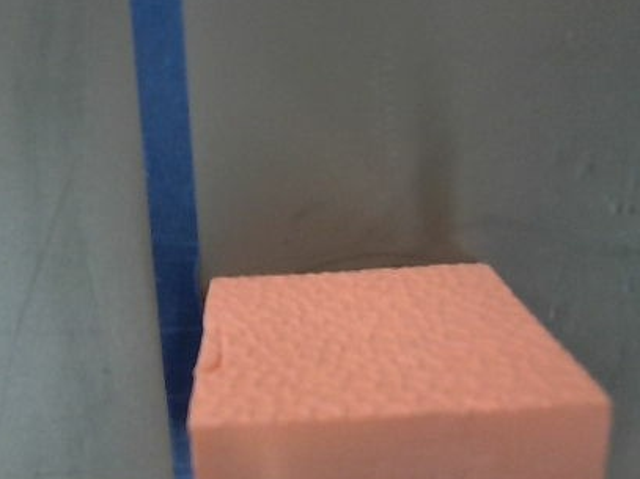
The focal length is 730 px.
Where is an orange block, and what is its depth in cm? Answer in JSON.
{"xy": [400, 438], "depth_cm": 10.4}
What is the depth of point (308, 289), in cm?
14.7
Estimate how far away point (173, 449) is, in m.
0.169
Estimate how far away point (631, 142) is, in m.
0.150
